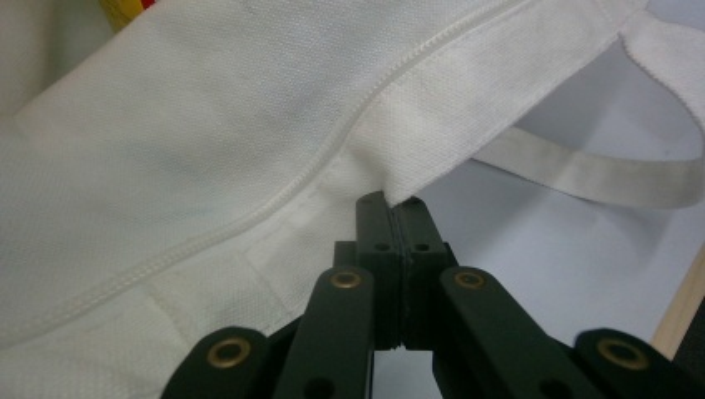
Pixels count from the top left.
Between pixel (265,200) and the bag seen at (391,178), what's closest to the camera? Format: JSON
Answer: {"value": "bag seen at (391,178)"}
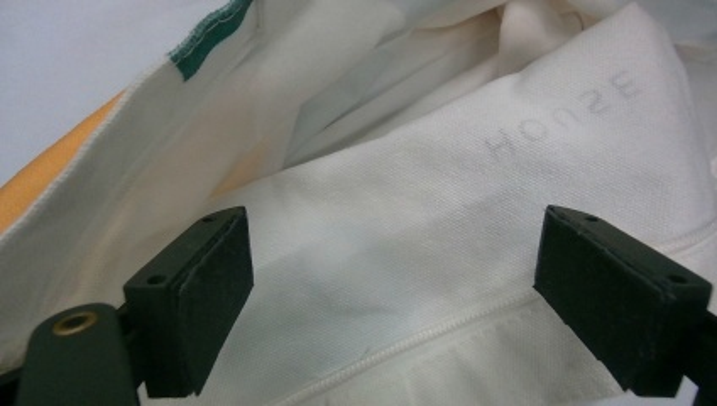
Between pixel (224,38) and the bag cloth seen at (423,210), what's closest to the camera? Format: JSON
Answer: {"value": "pixel (224,38)"}
